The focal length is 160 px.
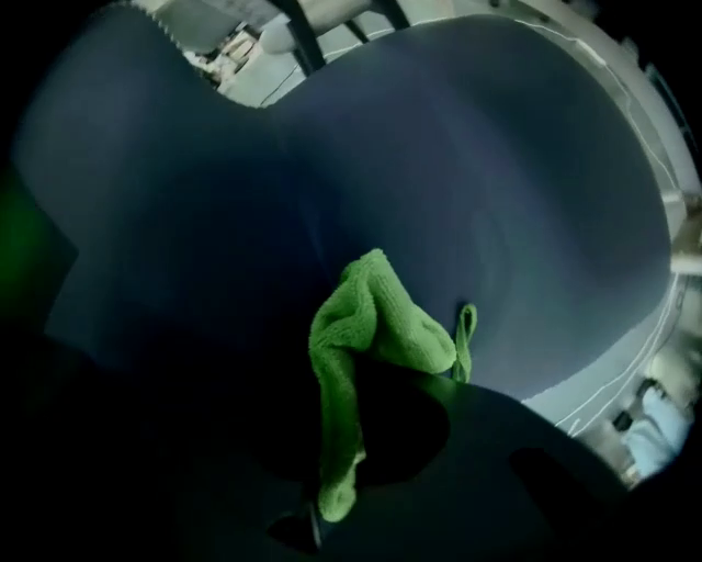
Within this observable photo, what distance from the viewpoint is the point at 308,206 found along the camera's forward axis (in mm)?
117

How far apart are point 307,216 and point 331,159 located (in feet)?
0.156

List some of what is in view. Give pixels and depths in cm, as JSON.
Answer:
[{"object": "green microfibre cloth", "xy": [369, 318], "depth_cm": 9.2}]

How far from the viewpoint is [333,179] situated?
110 millimetres

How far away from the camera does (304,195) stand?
117mm

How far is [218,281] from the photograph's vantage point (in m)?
0.120

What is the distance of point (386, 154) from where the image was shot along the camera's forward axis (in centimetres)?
9.9

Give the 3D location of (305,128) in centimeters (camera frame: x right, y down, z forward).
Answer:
(-3.9, -13.0, 11.2)

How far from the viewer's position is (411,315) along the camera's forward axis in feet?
0.312

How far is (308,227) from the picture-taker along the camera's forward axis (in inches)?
4.65

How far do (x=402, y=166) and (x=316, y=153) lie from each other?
67 millimetres

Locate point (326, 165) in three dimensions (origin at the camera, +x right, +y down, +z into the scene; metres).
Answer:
(-0.018, -0.086, 0.110)

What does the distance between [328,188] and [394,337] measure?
0.112 m

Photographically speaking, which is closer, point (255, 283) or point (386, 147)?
point (386, 147)

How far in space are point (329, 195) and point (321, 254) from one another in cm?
4.3

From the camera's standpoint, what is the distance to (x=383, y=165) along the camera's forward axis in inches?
3.96
